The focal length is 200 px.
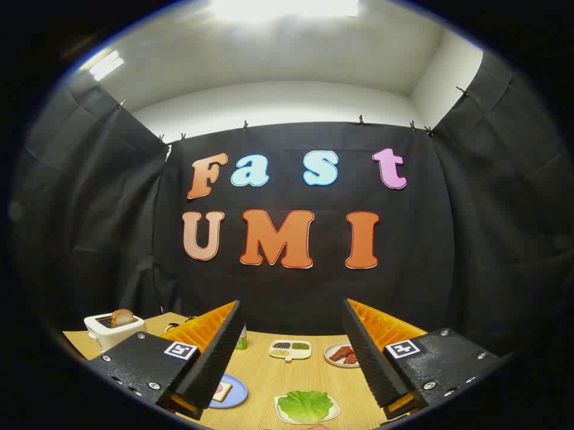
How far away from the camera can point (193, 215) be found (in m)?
1.11

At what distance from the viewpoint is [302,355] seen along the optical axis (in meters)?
0.52

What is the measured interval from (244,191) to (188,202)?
409 mm

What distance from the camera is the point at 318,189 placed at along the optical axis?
100.3 cm

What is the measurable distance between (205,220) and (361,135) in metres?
1.12

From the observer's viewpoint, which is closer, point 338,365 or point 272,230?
point 338,365

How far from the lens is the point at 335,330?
29.93 inches

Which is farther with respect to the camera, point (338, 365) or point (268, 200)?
point (268, 200)

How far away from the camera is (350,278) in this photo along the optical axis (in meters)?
0.83

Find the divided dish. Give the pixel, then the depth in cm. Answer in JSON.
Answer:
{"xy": [290, 350], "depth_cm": 55.5}

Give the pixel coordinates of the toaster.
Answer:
(110, 329)

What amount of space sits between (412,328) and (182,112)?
2767 millimetres

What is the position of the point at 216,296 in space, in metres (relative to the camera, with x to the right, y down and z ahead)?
(-0.393, 0.510, 0.948)

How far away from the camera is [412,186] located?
0.91 m

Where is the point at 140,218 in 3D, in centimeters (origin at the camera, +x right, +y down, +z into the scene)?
(-101.5, 1.7, 108.7)

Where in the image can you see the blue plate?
[234,394]

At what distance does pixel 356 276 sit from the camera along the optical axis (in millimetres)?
831

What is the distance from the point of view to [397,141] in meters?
1.02

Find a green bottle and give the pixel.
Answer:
[242, 341]

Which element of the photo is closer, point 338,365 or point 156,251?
point 338,365

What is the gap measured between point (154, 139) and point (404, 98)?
2.54 m
